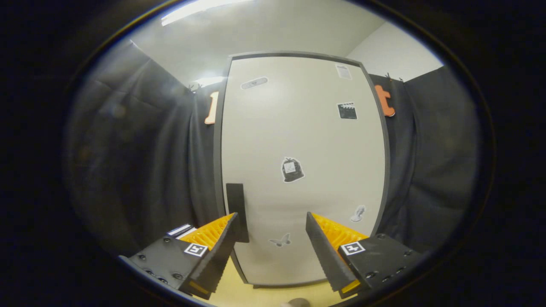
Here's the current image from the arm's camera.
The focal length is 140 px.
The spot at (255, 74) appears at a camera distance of 25.0 cm.
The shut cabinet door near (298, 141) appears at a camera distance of 24.5 cm.
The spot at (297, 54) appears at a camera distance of 24.5 cm.
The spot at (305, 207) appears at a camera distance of 24.3 cm.
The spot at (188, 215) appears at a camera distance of 71.0 cm.
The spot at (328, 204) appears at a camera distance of 24.1 cm.
